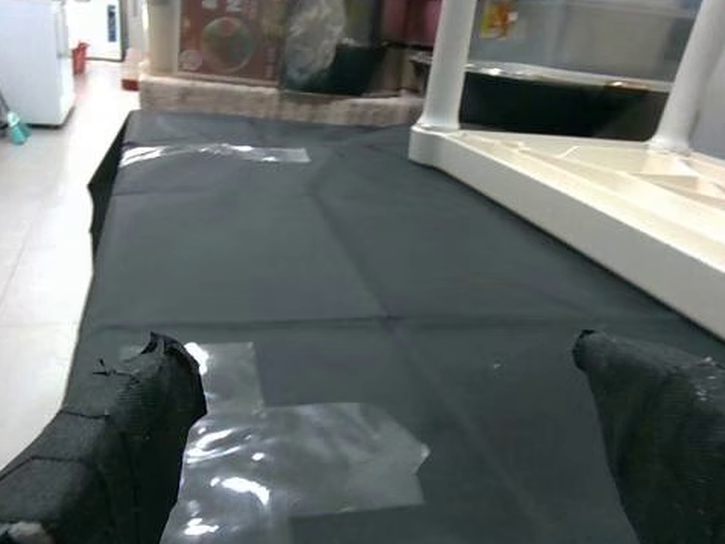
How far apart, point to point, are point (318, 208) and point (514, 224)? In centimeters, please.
About 15.9 cm apart.
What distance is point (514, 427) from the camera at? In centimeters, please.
Its depth is about 24.8 cm.
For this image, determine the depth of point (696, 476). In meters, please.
Around 0.075 m.
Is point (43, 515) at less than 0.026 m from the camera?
no
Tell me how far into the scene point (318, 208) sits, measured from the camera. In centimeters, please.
It's roughly 47.8 cm from the lens.
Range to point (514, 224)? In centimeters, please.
50.9 cm, roughly.
